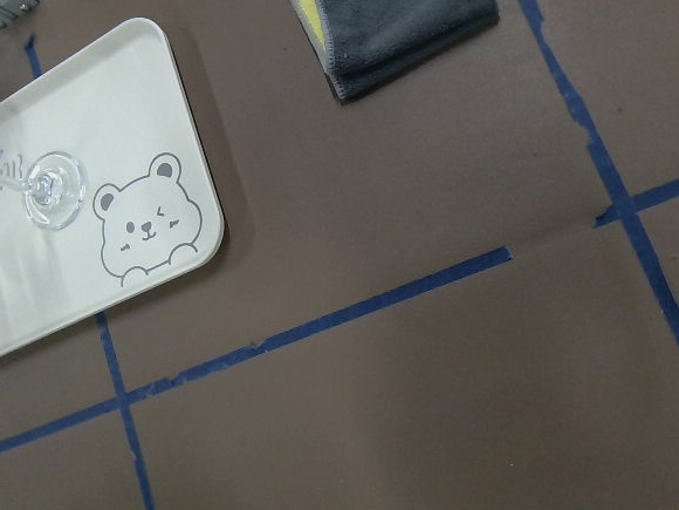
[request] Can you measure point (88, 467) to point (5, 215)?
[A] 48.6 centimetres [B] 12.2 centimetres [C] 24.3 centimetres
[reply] C
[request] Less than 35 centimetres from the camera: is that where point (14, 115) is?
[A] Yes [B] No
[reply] B
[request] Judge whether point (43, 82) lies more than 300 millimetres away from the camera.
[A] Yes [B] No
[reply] A
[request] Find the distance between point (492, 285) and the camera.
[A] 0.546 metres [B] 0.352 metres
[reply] B
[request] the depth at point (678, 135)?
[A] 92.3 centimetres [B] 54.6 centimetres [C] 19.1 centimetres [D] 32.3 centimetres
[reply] D
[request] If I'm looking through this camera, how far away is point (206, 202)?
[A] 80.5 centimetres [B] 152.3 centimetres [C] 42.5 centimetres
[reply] C
